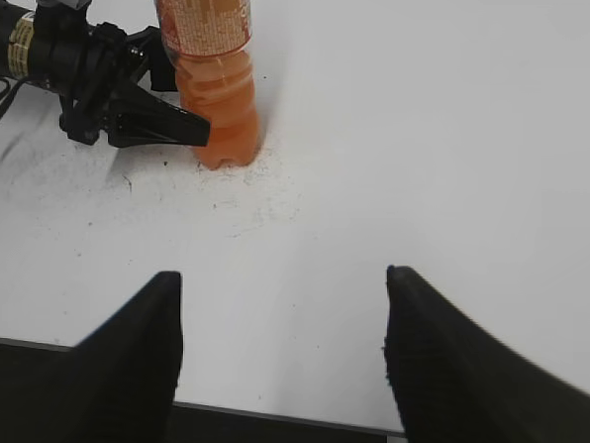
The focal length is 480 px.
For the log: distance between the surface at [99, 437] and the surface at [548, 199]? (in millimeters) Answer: about 382 millimeters
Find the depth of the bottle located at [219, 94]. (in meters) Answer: about 0.317 meters
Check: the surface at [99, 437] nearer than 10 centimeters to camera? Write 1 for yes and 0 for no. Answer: 1
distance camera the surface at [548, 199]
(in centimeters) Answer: about 37.6 centimeters
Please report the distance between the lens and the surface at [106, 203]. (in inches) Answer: about 14.9 inches
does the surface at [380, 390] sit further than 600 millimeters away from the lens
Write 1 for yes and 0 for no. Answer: 0
